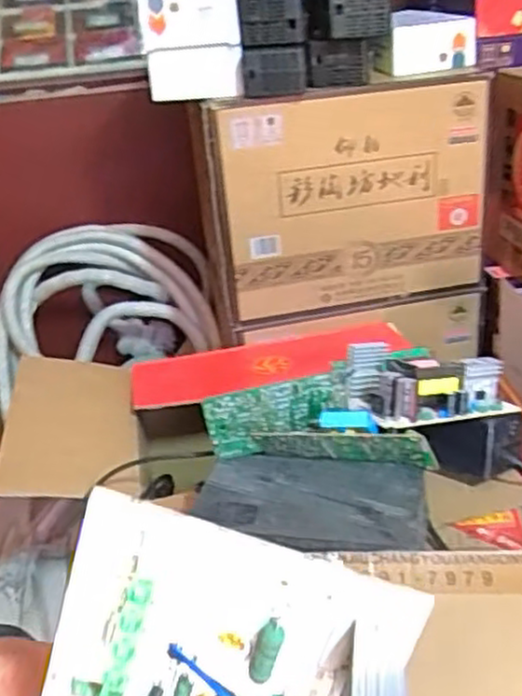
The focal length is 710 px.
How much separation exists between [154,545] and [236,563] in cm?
1.7

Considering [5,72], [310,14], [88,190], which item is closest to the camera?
[310,14]

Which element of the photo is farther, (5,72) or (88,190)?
(88,190)

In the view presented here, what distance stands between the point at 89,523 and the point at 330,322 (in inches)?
35.74

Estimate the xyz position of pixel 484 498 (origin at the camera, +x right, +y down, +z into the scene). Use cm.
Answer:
(21.3, 14.2, 68.3)

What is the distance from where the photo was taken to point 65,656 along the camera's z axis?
168 millimetres

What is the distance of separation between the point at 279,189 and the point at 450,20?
333 mm

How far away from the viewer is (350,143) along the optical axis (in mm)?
906

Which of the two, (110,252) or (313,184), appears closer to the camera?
(313,184)

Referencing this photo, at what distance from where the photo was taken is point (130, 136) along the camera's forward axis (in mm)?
1266

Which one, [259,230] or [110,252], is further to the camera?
[110,252]

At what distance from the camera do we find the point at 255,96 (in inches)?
33.89

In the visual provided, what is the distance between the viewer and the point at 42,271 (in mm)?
1268

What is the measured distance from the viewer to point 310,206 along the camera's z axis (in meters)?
0.947

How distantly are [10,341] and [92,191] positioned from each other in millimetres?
314

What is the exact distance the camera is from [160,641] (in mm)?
161

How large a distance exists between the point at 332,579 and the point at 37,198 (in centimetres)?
128.3

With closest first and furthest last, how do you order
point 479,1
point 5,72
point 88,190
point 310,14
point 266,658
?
1. point 266,658
2. point 310,14
3. point 479,1
4. point 5,72
5. point 88,190

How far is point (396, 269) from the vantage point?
1007 mm

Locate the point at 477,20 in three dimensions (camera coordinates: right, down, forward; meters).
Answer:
(0.299, -0.453, 0.926)

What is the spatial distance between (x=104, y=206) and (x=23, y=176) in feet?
0.499

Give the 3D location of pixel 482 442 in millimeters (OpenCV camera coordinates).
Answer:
(205, 86, 657)

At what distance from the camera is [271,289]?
996 mm
